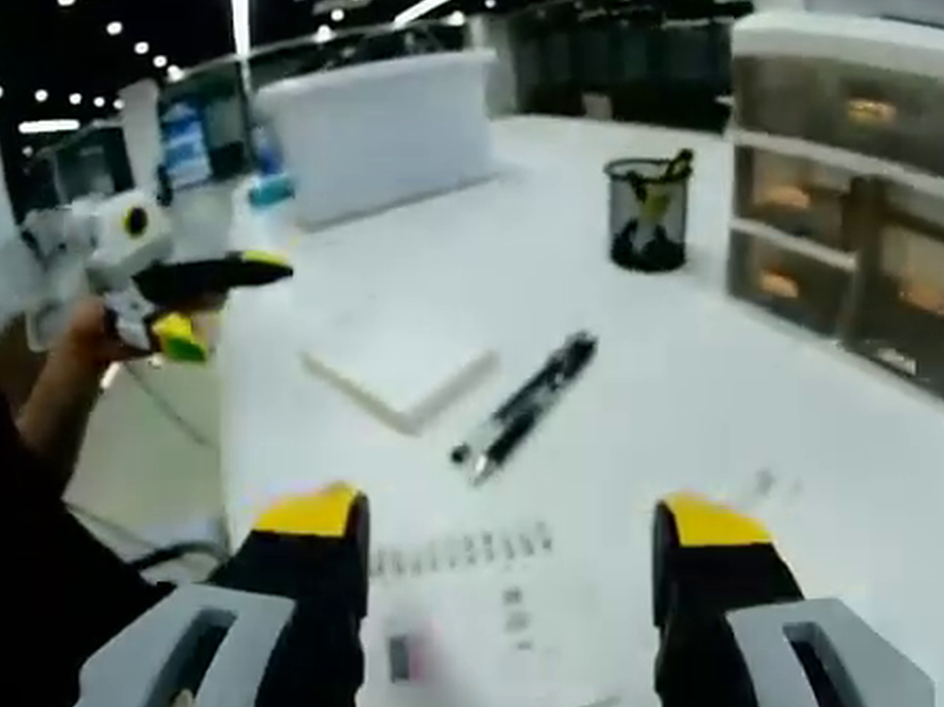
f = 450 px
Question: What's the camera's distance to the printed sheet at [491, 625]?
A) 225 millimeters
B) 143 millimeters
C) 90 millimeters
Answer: B) 143 millimeters

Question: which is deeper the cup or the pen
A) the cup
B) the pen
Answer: A) the cup

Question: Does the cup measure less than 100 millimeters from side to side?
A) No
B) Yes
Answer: B) Yes

